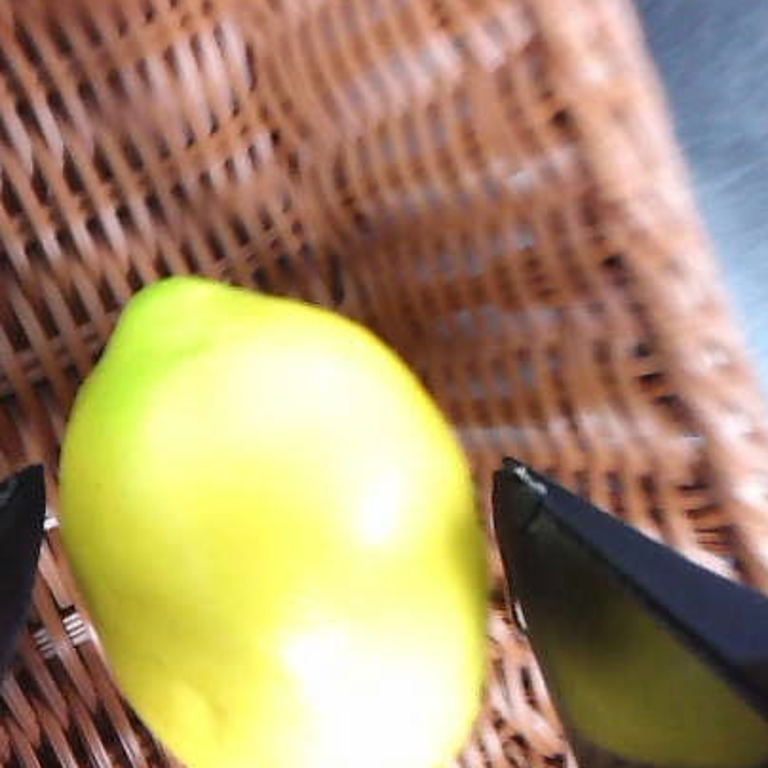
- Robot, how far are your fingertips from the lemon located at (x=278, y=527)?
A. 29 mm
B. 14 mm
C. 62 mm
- A
